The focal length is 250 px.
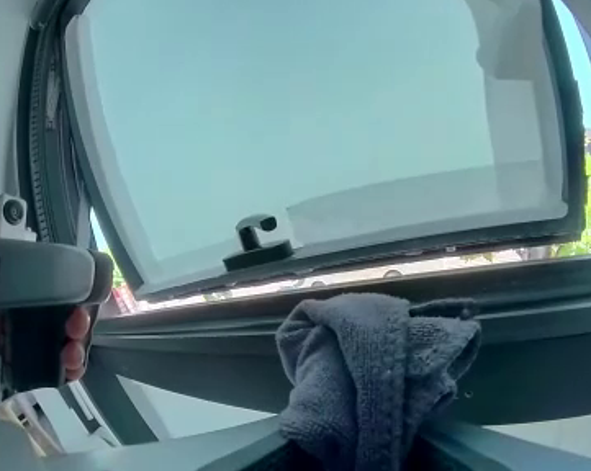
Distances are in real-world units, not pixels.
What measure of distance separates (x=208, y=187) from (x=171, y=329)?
9.78 inches

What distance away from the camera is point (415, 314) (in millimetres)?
75

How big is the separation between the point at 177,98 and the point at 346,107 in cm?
28.5

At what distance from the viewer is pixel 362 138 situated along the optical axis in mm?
280

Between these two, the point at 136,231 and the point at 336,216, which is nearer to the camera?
the point at 336,216

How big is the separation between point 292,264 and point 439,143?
0.751ft

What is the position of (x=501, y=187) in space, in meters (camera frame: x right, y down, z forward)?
(0.217, -0.066, 0.214)

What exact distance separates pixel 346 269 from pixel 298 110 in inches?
8.09

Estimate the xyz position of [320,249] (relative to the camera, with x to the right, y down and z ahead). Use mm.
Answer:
(31, 17, 321)

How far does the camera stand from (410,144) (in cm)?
25.6

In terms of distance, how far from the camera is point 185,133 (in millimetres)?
407

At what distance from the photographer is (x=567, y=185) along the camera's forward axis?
0.15 m

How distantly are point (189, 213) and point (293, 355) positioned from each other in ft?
1.36

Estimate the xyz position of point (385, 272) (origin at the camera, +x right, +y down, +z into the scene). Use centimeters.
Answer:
(10.6, 4.2, 28.0)

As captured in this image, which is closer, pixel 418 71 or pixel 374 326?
pixel 374 326

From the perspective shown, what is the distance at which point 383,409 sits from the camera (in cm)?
5.3

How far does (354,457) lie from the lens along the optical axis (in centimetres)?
5.4

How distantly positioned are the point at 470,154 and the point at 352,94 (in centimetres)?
14.8

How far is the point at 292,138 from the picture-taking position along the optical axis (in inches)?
12.69

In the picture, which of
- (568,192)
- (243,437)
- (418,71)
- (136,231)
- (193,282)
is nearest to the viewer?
(243,437)

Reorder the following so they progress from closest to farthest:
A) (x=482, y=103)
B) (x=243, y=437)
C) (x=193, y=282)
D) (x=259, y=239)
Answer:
(x=243, y=437)
(x=482, y=103)
(x=259, y=239)
(x=193, y=282)

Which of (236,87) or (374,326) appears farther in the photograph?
(236,87)

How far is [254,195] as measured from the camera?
373 mm
